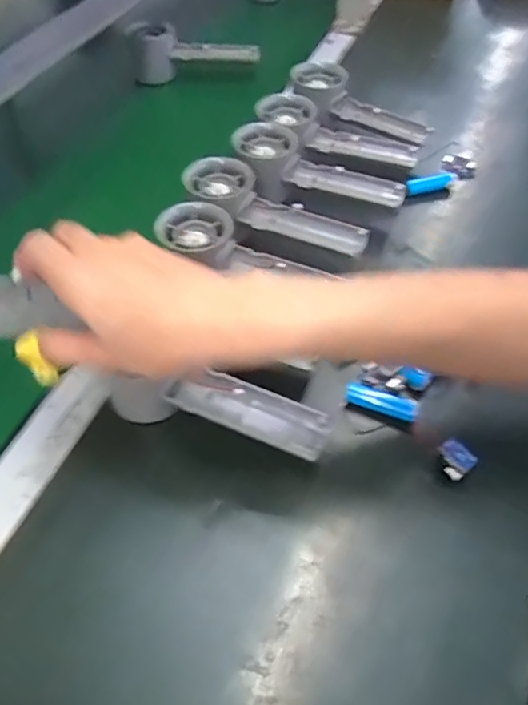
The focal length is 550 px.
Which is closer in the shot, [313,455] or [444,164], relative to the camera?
[313,455]

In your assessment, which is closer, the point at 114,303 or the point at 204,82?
the point at 114,303

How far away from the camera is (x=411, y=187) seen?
52.3 centimetres

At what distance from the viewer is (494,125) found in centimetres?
58.9

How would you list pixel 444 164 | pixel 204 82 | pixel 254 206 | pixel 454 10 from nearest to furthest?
pixel 254 206 → pixel 444 164 → pixel 204 82 → pixel 454 10

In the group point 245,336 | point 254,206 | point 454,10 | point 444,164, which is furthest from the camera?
point 454,10

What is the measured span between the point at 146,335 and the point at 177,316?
0.018m

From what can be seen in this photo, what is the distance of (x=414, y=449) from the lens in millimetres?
373

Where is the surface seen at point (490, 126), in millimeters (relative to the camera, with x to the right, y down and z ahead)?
(243, -242, 591)

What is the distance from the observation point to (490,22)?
806 millimetres

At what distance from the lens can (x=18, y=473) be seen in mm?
363

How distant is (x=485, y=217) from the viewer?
1.691 ft

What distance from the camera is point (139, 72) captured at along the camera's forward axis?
0.663 meters

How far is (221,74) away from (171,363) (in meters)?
0.521

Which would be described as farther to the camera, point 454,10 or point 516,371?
point 454,10

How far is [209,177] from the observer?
0.472 metres

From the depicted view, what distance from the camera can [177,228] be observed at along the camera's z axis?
1.444 ft

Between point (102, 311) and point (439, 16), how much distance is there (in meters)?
0.798

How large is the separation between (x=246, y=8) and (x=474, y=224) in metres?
0.558

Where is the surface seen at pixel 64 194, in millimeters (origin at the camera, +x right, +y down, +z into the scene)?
(-302, -239, 835)

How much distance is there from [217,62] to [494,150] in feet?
1.120

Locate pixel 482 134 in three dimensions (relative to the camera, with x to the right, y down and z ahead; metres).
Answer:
(0.229, -0.229, 0.579)

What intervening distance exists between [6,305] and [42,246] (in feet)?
0.183
